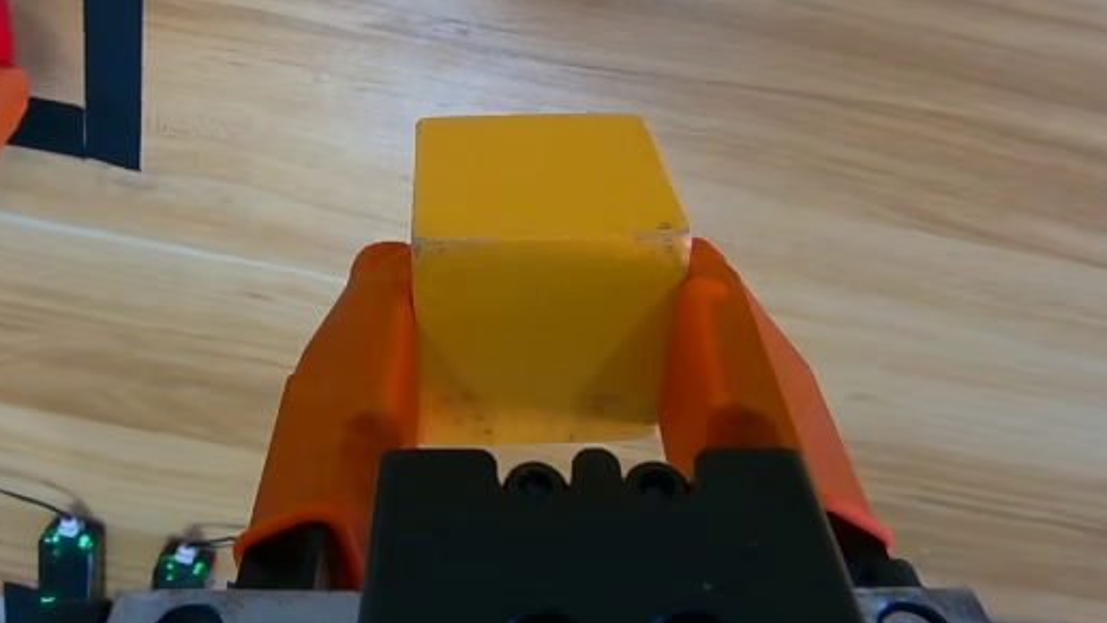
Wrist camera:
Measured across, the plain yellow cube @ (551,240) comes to 4.0 centimetres.
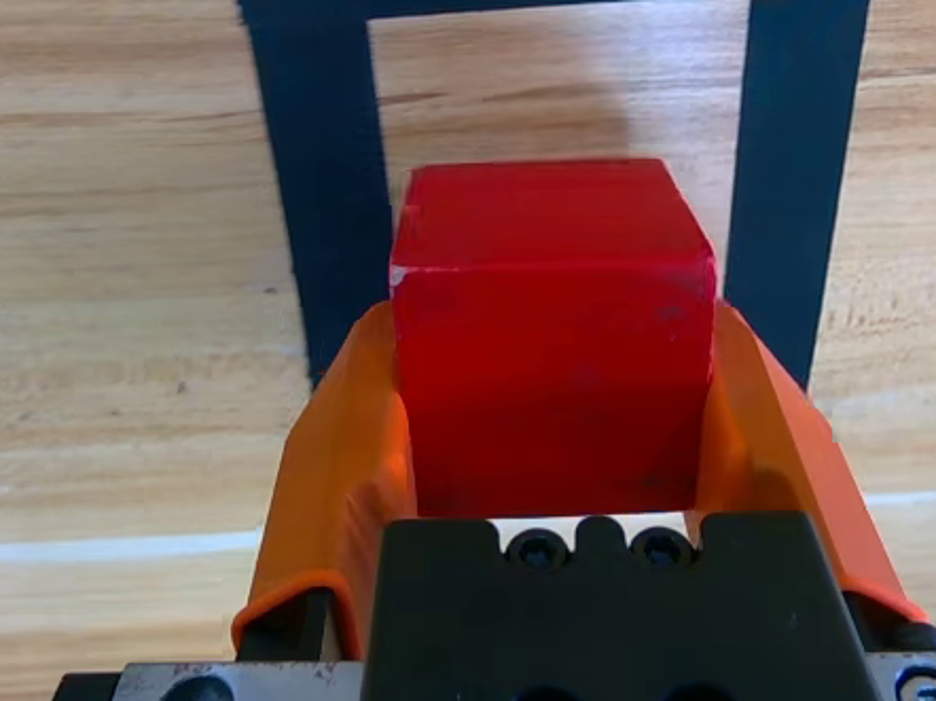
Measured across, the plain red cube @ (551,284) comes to 4.1 centimetres.
